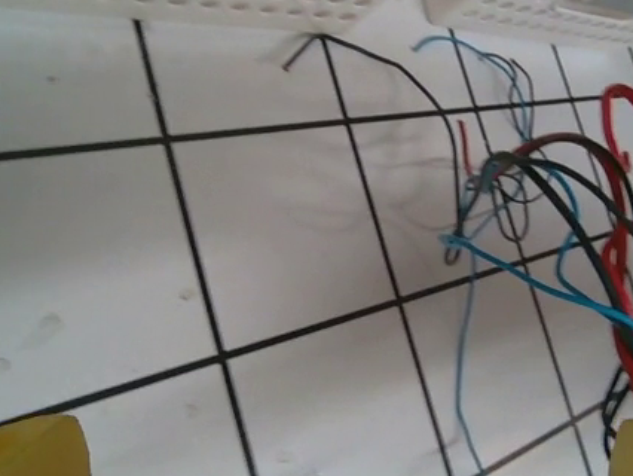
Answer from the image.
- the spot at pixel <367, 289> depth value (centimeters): 30.0
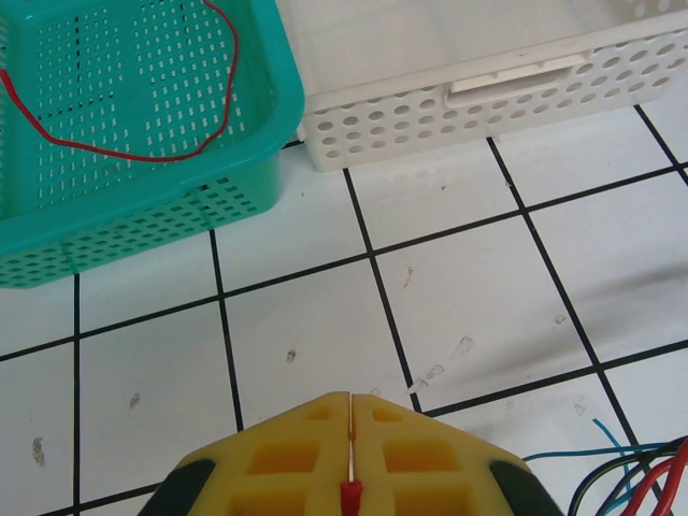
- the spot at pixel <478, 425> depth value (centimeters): 22.6
